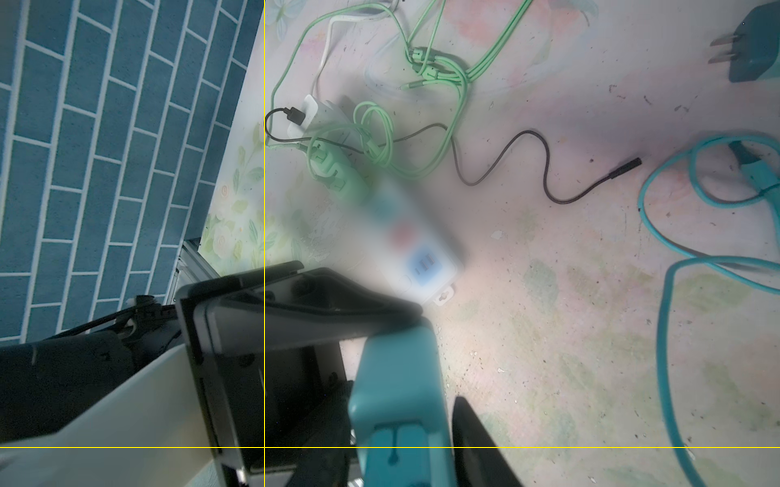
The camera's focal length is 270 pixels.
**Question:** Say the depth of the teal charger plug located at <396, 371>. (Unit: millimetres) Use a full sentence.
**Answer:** Judging by eye, the teal charger plug located at <396, 371> is 80 mm from the camera.

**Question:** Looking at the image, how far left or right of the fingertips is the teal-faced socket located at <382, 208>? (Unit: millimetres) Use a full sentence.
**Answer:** Taken left-right from the claw, the teal-faced socket located at <382, 208> is located 14 mm left.

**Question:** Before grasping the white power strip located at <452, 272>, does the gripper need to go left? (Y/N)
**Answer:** N

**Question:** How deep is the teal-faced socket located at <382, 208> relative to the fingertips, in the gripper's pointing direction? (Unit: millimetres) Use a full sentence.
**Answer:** Measured along the approach axis, the fingertips are short of the teal-faced socket located at <382, 208> by 266 mm.

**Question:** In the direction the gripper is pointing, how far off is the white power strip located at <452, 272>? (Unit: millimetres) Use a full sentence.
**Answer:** Projected onto the approach axis, the distance from the fingertips to the white power strip located at <452, 272> comes to 192 mm.

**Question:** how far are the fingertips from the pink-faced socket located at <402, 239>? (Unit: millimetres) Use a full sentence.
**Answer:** The gap from the gripper tips to the pink-faced socket located at <402, 239> is around 240 mm.

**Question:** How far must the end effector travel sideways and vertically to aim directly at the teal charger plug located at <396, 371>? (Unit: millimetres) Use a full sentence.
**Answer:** In its own frame, the gripper should go toward the teal charger plug located at <396, 371> by 1 mm right and 23 mm up.

